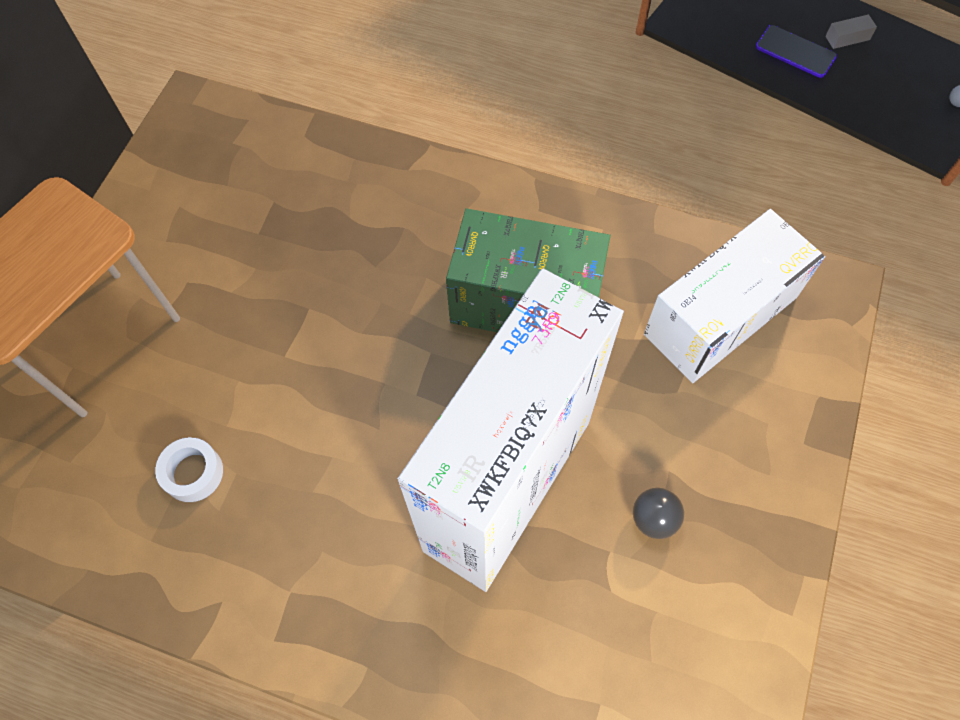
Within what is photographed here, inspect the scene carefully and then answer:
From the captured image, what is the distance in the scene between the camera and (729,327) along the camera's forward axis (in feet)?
2.196

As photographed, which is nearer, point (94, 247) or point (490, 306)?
point (94, 247)

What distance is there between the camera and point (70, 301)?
0.620 m

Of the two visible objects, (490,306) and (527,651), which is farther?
(490,306)

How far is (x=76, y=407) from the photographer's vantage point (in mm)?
705

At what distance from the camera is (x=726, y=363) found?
0.736m

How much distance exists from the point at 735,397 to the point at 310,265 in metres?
0.398

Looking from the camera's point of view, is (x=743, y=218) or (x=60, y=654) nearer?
(x=60, y=654)

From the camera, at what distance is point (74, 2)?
1771 millimetres

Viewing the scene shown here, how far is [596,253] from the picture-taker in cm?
69.0

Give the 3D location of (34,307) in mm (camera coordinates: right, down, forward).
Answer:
(-324, -38, 614)

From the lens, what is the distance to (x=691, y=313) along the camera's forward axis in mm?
675

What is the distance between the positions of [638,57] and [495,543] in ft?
4.565

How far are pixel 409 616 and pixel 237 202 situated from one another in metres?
0.423

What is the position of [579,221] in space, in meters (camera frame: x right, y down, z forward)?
(0.094, -0.131, 0.798)

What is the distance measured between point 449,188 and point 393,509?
317mm

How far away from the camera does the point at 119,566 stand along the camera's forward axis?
66.9cm
